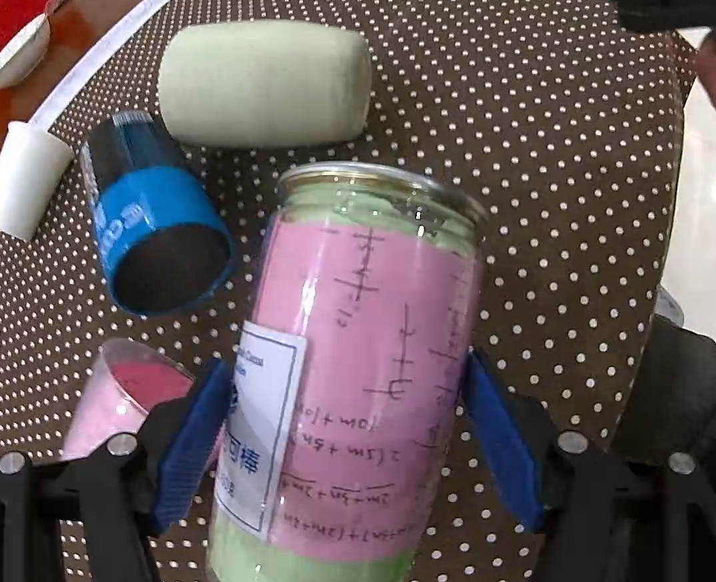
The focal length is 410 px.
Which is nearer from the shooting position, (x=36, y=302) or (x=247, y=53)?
(x=247, y=53)

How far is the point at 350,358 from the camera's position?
0.302 feet

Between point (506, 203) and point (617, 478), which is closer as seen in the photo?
point (617, 478)

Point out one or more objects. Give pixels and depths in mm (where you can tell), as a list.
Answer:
- dotted brown tablecloth (541, 157): 200 mm
- white paper cup (29, 179): 242 mm
- pale green cup (267, 84): 179 mm
- pink cup (122, 410): 131 mm
- clear cup (360, 382)
- blue cup (154, 237): 171 mm

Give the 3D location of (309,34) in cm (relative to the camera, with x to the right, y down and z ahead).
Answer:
(-2.4, -13.0, 17.9)

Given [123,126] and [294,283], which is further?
[123,126]

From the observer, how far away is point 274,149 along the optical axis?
0.784ft

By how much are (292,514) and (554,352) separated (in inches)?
5.18

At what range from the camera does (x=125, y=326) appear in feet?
0.71

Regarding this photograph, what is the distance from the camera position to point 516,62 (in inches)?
8.92

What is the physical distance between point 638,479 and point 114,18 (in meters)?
0.69

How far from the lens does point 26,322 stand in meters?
0.24

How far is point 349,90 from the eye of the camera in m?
0.19

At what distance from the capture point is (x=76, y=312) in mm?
231

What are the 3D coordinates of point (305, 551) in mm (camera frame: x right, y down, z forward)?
(-12, 64, 85)

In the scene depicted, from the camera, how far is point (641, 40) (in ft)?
0.70

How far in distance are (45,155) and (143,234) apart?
0.20 meters

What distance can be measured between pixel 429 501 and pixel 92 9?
2.691ft
